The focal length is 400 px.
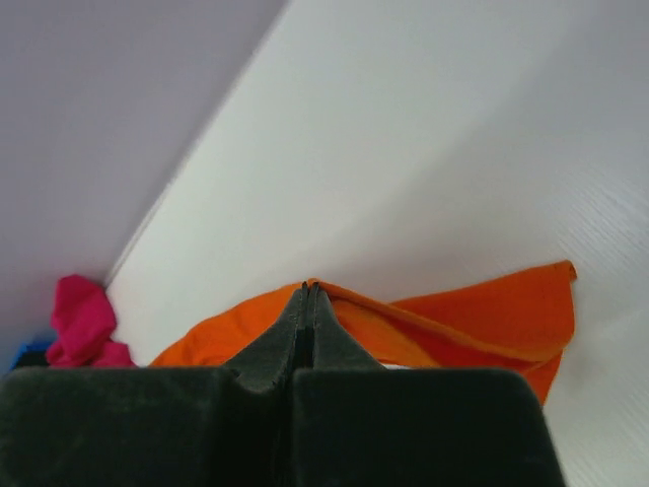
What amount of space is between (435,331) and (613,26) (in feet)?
0.893

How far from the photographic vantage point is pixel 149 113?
1.780 ft

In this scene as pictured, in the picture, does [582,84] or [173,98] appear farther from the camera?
[173,98]

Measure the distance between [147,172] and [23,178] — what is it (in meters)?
0.157

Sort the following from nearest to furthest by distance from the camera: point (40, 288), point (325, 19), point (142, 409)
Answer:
point (142, 409)
point (325, 19)
point (40, 288)

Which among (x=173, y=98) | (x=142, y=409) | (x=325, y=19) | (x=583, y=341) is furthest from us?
(x=173, y=98)

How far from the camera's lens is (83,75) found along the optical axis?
0.462m

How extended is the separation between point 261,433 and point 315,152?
43.9 cm

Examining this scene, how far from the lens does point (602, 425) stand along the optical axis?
29.0 centimetres

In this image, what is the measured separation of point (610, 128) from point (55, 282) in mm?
807

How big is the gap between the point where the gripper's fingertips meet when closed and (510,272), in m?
0.247

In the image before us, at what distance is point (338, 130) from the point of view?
45.3cm

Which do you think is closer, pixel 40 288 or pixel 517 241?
pixel 517 241

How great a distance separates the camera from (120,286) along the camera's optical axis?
0.717 metres

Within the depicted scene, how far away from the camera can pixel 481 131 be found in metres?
0.359

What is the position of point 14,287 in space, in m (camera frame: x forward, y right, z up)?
(0.647, -0.514, -0.069)

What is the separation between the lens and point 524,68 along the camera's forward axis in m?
0.340

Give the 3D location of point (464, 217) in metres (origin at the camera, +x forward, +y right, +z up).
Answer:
(0.362, 0.125, 0.026)

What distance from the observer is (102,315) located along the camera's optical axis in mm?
703

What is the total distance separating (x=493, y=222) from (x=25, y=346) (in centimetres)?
85.6

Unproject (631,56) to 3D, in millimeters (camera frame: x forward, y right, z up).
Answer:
(296, 229, 142)

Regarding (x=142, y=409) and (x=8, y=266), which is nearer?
(x=142, y=409)

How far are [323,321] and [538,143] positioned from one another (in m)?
0.302

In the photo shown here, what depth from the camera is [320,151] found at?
1.529 feet

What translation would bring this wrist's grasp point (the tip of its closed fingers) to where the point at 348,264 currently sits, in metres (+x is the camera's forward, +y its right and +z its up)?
(0.284, 0.029, -0.001)

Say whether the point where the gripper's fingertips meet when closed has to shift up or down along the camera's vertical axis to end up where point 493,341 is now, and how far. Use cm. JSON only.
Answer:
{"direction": "down", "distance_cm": 5.4}

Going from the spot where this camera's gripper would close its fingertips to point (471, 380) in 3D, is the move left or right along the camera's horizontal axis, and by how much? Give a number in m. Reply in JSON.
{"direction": "right", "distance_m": 0.018}
